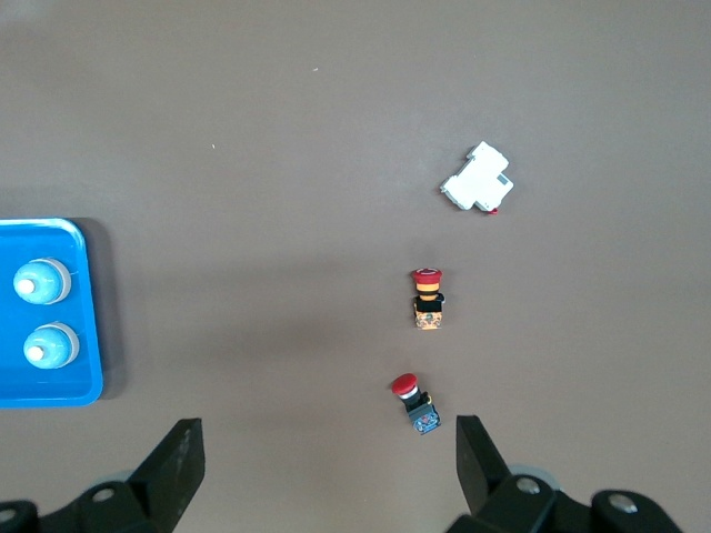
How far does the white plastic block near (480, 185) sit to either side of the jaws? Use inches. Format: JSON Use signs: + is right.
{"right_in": 6.6}
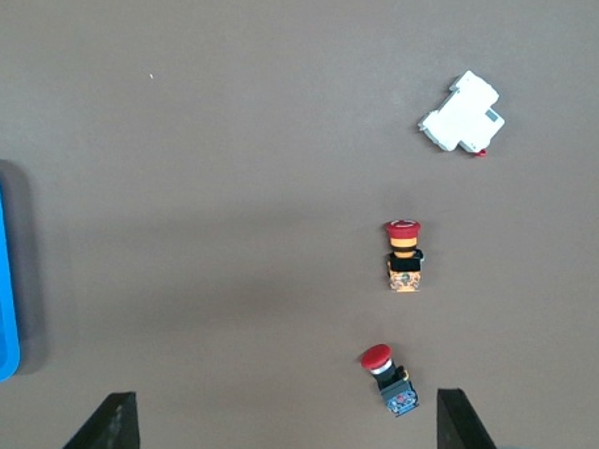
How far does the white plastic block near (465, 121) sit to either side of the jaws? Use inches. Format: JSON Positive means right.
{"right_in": 6.6}
